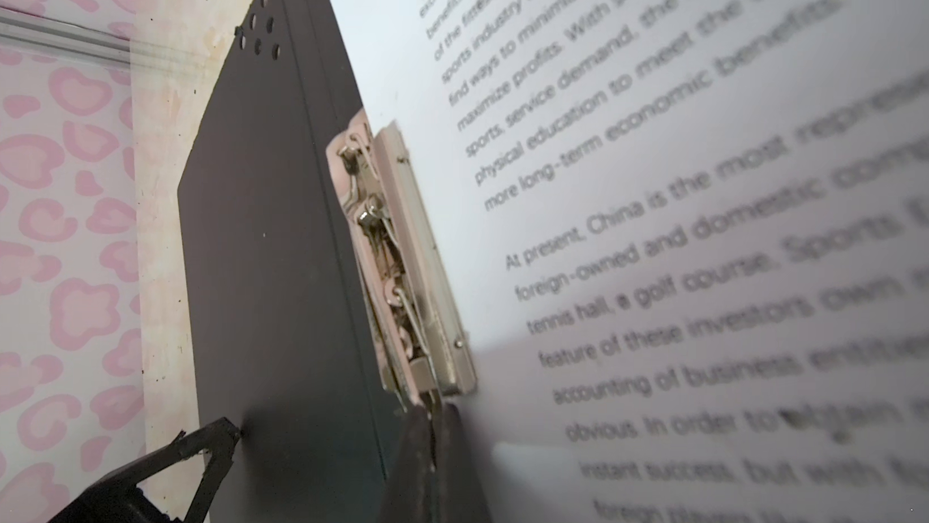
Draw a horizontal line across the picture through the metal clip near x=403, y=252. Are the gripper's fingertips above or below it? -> below
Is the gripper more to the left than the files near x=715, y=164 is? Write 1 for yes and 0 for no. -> 1
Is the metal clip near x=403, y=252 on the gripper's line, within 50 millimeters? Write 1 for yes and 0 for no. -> 1
